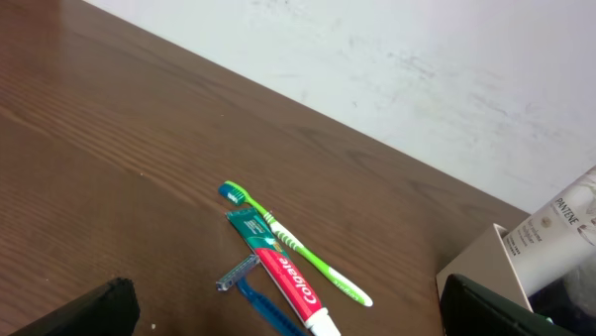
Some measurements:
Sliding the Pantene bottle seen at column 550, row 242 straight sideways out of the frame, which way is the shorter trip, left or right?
Right.
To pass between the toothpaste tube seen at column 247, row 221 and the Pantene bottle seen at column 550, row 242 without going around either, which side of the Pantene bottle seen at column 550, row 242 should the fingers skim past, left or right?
Left.
